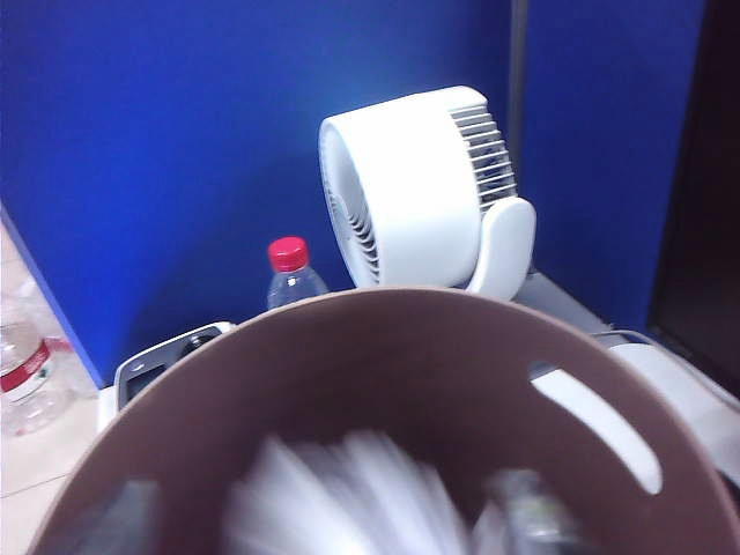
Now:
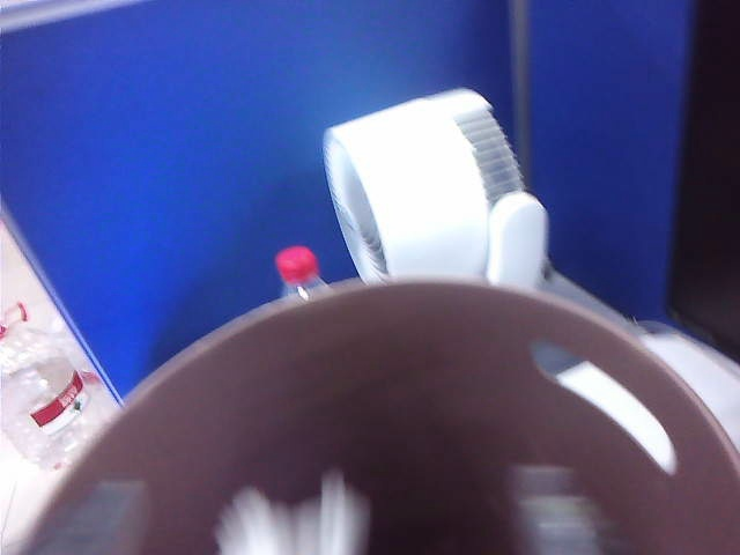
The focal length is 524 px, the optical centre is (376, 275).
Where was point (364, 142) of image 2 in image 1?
[363, 135]
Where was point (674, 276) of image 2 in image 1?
[660, 293]
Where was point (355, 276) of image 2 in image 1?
[341, 264]
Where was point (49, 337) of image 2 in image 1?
[16, 301]
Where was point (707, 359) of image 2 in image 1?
[677, 367]
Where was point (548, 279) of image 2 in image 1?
[530, 278]
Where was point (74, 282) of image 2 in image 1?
[55, 256]
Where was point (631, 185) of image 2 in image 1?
[619, 194]
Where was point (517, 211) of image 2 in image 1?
[508, 212]
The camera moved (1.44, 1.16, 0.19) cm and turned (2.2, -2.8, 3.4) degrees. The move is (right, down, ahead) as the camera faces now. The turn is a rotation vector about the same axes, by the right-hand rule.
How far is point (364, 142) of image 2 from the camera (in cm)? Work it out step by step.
Match in image 1: (363, 135)
Lens distortion: small
Corrected for the turn = (363, 135) rotated by (-2.2, 2.8, -3.4) degrees = (381, 157)
Parallax in x = 381 - 364 = 17 px
Pixels from centre = 381 - 376 = 5 px
Depth = (focal length * move right - pixels from centre * move ahead) / parallax = (524 * 1.44 - 5 * 0.19) / 17 = (754.56 - 0.95) / 17 = 753.61 / 17 = 44.3 cm
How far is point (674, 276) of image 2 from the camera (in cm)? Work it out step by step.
Match in image 1: (660, 293)
Lens distortion: small
Corrected for the turn = (660, 293) rotated by (-2.2, 2.8, -3.4) degrees = (696, 296)
Parallax in x = 696 - 674 = 22 px
Pixels from centre = 696 - 376 = 320 px
Depth = (focal length * move right - pixels from centre * move ahead) / parallax = (524 * 1.44 - 320 * 0.19) / 22 = (754.56 - 60.8) / 22 = 693.76 / 22 = 31.5 cm
